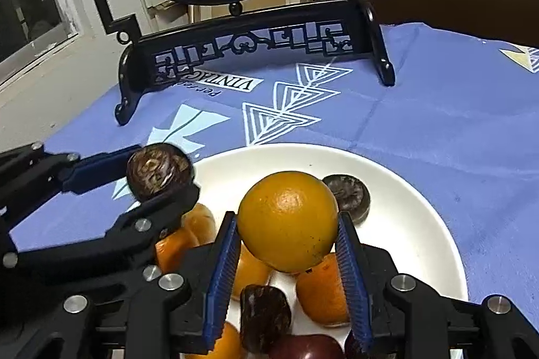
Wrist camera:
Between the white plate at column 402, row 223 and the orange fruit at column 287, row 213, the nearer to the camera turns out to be the orange fruit.
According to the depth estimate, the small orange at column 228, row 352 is 6.0 inches from the camera.
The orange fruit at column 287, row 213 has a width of 1.4 inches.
